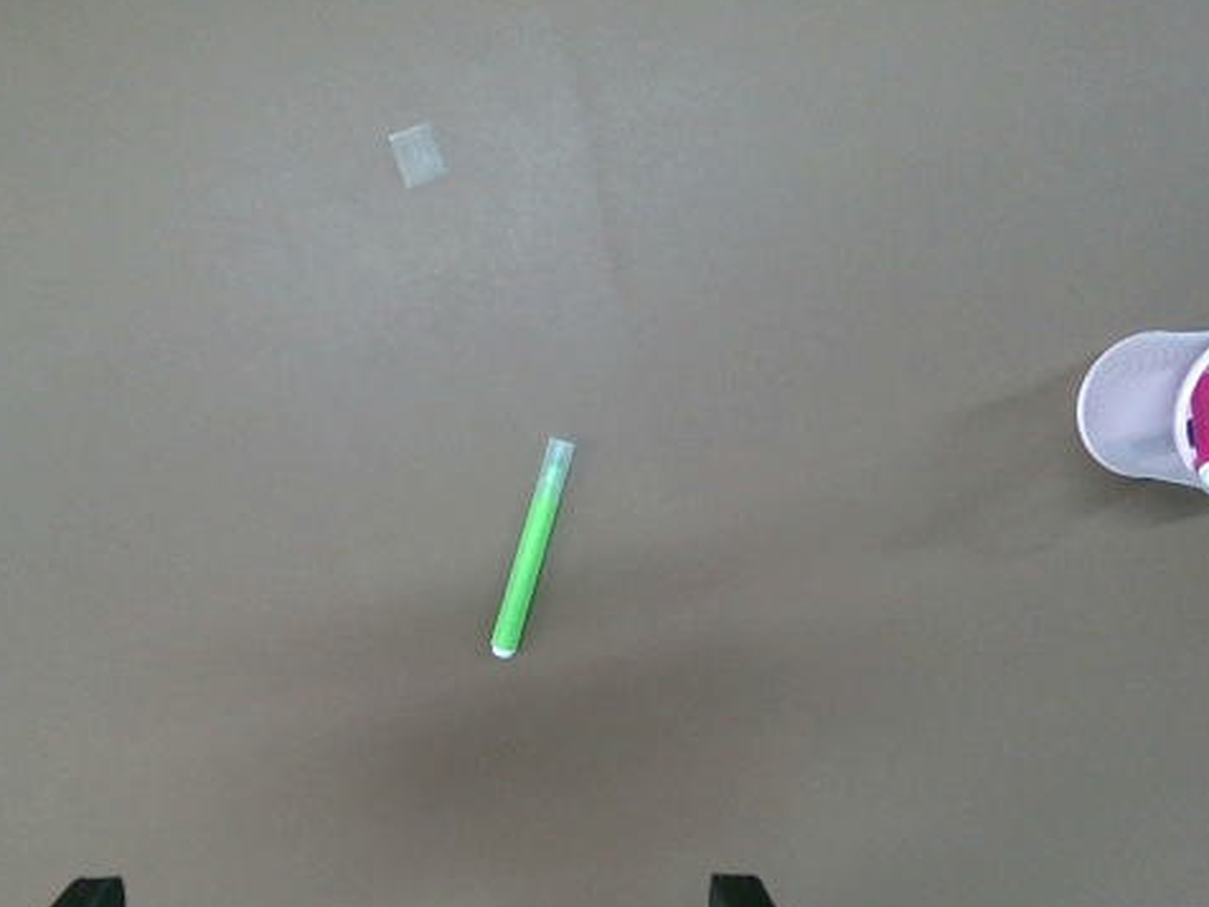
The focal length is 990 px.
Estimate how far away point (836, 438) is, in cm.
55.8
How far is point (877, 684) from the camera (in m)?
0.581
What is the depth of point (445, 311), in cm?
55.5
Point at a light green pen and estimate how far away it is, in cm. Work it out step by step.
Position in the image: (529, 560)
Edges: (502, 657), (562, 439)
Size in pixels = √((562 - 502)² + (657 - 439)²) = 226 px
Real size ≈ 13.2 cm
Depth = focal length · real size / size in pixels = 990 · 13.2 / 226 = 57.8 cm
